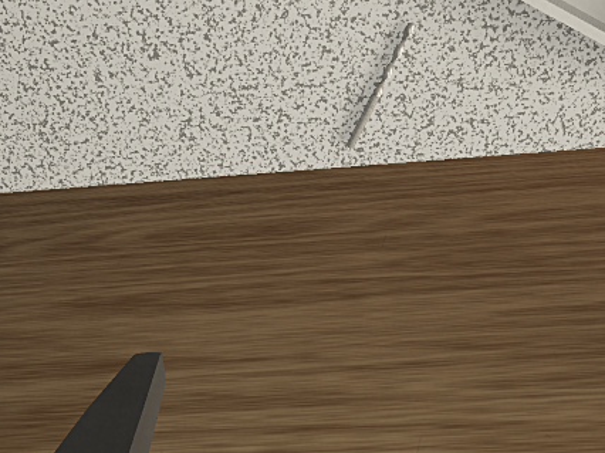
Input: Does pixel (449,30) appear on the left or right relative to the tool tip?
Output: Right
Input: Please estimate how far the drill bit at (379,88) lies ahead of the gripper tips along its pointing axis. (Unit: cm)
Output: 17.8 cm
Input: How far back from the lens is pixel (449,30)? (Unit: cm)
Output: 26.2 cm
